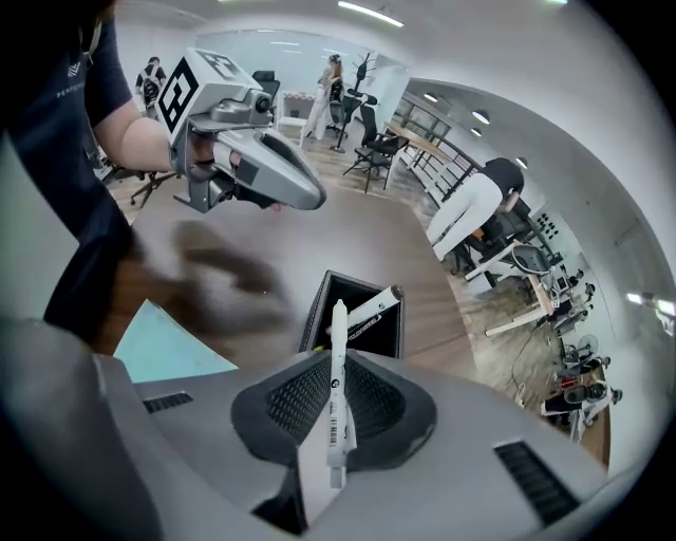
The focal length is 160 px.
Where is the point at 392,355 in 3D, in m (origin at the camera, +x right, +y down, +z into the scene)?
(0.048, 0.077, 0.131)

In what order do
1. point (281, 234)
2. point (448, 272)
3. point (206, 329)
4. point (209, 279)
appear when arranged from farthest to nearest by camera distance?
1. point (448, 272)
2. point (281, 234)
3. point (209, 279)
4. point (206, 329)

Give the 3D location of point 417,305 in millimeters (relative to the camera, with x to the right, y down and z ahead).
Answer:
(164, 74, 310)

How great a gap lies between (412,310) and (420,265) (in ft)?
0.433

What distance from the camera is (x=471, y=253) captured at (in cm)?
182.6

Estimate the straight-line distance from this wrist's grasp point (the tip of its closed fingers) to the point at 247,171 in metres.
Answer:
0.149

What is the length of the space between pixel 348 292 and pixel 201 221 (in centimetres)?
34.1

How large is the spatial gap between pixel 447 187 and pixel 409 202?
1136mm

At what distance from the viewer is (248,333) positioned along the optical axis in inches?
7.90

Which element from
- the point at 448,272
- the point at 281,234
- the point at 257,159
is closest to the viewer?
the point at 257,159

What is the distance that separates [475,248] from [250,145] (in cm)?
201.0

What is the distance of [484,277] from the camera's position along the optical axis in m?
1.395

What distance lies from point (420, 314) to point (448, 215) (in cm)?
135.7

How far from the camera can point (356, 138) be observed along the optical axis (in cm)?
297.7

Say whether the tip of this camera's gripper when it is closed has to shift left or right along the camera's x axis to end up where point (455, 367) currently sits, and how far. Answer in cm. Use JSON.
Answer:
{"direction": "right", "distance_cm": 25.2}

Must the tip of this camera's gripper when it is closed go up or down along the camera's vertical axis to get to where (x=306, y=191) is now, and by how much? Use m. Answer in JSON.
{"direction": "up", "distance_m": 0.118}

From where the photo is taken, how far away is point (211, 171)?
0.122 m

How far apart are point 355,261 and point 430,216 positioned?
7.948 ft

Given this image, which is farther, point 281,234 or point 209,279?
point 281,234

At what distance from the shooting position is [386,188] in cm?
215.2

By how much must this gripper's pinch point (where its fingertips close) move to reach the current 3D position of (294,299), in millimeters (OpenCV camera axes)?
(-65, -7, 139)

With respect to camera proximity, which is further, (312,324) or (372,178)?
(372,178)

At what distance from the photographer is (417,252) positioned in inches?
15.72

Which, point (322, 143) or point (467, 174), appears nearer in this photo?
point (467, 174)

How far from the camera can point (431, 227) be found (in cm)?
141.5

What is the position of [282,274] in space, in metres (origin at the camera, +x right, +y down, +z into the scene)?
(-0.097, 0.006, 0.263)

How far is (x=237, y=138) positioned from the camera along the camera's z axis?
9.5 cm
